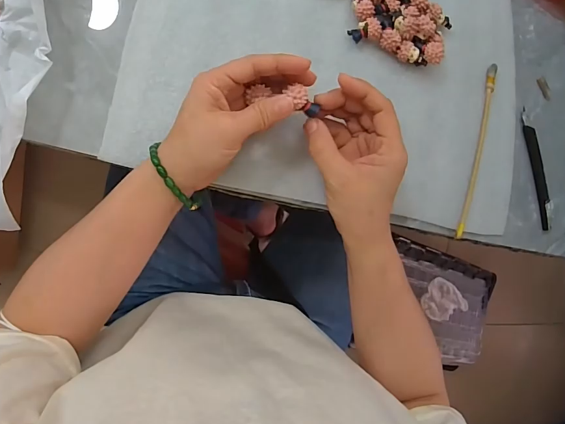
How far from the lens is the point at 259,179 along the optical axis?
32.8cm

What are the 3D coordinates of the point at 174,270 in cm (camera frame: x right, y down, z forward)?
(-13.0, 7.5, 48.0)

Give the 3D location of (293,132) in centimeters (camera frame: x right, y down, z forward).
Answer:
(1.0, -6.6, 32.9)

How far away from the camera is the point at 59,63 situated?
0.29m

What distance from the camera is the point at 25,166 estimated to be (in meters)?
0.91

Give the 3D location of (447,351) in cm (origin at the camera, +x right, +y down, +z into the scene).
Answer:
(47.5, 39.8, 101.3)

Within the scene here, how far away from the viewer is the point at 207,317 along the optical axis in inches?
13.02

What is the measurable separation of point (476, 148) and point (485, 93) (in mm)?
59

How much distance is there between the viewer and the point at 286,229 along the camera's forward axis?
56.8 cm

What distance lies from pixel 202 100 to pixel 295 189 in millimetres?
114

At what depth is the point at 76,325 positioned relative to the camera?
0.27 meters

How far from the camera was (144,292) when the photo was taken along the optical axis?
0.47 meters

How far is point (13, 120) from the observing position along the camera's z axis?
248mm

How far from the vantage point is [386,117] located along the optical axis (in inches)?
10.88

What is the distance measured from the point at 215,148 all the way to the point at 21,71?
0.18 metres

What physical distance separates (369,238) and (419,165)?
10.4cm
